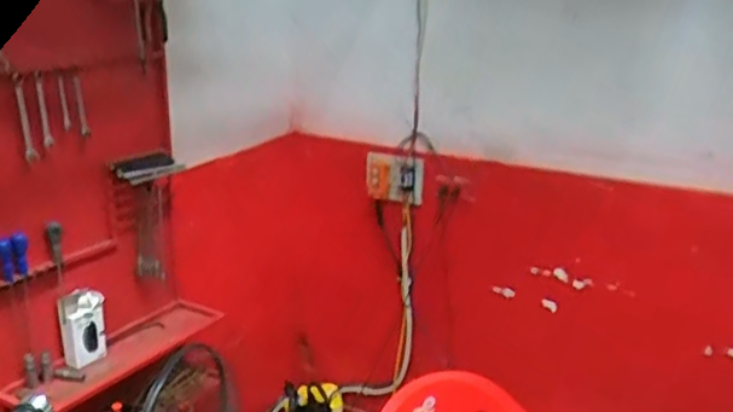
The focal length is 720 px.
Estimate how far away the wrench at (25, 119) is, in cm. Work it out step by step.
Edge pixels: (19, 75), (32, 162)
Physical span across the line of sight ~ 19.6 cm
Apparent span = sqrt((32 - 19)**2 + (162 - 75)**2) = 88 px
Distance from the camera = focal length * physical span / apparent span = 720 * 19.6 / 88 = 160.4 cm
